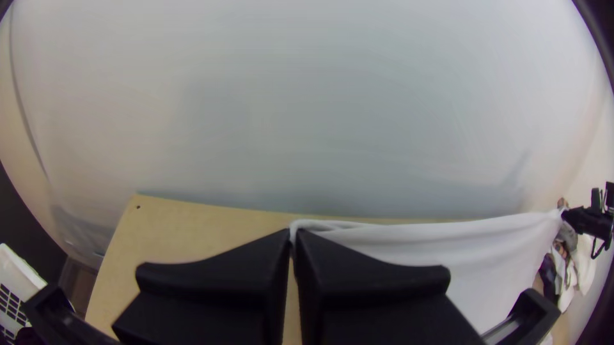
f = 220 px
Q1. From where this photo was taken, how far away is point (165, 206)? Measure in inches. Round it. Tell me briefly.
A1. 13 inches.

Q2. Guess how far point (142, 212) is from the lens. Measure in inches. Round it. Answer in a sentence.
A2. Point (142, 212) sits about 12 inches away.

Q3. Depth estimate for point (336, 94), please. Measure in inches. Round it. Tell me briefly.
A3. Estimated at 11 inches.

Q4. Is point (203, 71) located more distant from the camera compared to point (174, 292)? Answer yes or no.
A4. Yes.

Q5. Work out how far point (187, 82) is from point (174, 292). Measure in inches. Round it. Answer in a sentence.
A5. The distance is about 11 inches.

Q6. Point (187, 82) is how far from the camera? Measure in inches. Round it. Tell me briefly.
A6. 10 inches.

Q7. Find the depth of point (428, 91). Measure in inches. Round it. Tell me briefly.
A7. Estimated at 10 inches.

